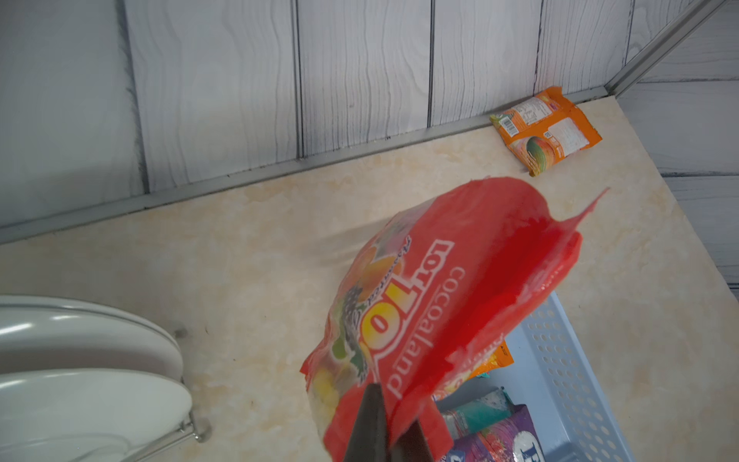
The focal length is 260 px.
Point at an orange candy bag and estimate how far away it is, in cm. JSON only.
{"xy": [545, 129], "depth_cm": 46.0}
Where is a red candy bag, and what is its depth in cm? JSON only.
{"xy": [470, 257], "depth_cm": 8.1}
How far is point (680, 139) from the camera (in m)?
0.48
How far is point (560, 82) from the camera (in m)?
0.48
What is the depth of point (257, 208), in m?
0.39
